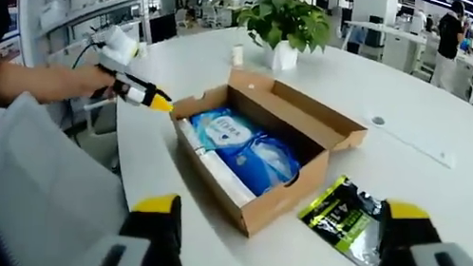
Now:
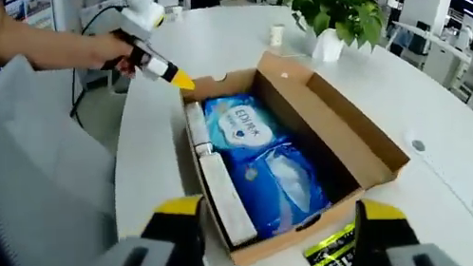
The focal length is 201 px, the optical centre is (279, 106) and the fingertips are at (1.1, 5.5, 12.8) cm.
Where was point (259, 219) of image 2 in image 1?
[255, 187]
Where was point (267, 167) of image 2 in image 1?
[253, 153]
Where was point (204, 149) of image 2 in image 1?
[200, 152]
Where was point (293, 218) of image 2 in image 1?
[281, 182]
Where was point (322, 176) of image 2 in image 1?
[296, 151]
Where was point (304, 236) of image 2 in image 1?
[293, 198]
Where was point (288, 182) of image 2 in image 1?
[271, 160]
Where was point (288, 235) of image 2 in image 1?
[278, 189]
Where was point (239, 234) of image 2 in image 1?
[242, 199]
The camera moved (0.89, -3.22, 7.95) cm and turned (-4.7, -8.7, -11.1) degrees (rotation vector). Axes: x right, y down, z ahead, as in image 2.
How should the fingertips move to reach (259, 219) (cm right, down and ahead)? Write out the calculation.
In image 1: (255, 187)
Lens distortion: too large to triangulate
Depth by eye: about 18.7 cm
Right of the camera: about -2.1 cm
Down from the camera: about 12.0 cm
Offset = (right, down, depth) - fingertips = (-2.1, 12.0, 18.7) - (1.1, 5.5, 12.8) = (-3.2, 6.5, 5.9) cm
Between the fingers? no
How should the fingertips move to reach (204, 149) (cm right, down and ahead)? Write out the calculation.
In image 1: (200, 152)
Lens distortion: small
Corrected for the turn = (200, 152) rotated by (4.7, 8.7, 11.1) degrees = (229, 121)
Parallax in y = 121 - 149 = -28 px
Pixels from centre = 121 - 106 = 15 px
Depth = (focal length * move down - pixels from centre * move ahead) / parallax = (201 * (-3.22) - 15 * 7.95) / (-28) = (-647.22 - 119.25) / (-28) = -766.47 / (-28) = 27.4 cm
Right of the camera: about -11.0 cm
Down from the camera: about 6.3 cm
Offset = (right, down, depth) - fingertips = (-11.0, 6.3, 27.4) - (1.1, 5.5, 12.8) = (-12.1, 0.8, 14.6) cm
Between the fingers? no
